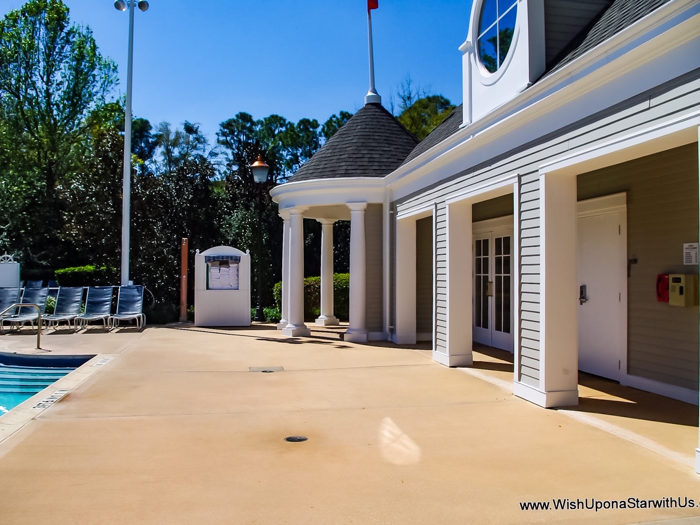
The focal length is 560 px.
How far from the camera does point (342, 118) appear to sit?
37.8m

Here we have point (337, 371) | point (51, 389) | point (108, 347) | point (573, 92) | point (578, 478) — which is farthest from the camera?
point (108, 347)

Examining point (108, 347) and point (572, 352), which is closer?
point (572, 352)

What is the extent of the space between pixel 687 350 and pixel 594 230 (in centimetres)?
217

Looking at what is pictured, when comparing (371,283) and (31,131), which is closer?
(371,283)

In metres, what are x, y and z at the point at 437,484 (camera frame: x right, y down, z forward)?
(0.61, 1.55, 3.90)

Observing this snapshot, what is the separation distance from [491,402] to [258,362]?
4.25 m

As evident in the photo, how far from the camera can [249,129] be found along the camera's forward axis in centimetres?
4165

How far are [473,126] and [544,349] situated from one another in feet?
10.8

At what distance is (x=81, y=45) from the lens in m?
27.6

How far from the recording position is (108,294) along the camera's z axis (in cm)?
1421

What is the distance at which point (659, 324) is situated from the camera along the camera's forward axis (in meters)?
6.59

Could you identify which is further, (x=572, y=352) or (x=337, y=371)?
(x=337, y=371)

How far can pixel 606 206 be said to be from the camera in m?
7.48

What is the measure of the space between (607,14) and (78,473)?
7047 mm

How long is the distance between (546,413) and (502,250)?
4.87m

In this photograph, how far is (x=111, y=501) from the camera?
3577mm

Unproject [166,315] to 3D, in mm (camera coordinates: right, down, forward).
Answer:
(-5214, 1515, 15649)

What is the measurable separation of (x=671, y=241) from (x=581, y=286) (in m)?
1.78

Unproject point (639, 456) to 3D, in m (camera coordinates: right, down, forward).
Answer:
(2.31, 1.55, 4.51)

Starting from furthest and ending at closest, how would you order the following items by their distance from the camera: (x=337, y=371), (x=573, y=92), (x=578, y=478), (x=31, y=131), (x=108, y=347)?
(x=31, y=131), (x=108, y=347), (x=337, y=371), (x=573, y=92), (x=578, y=478)

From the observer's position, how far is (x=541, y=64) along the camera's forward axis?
6743mm

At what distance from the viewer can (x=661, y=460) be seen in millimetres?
4398
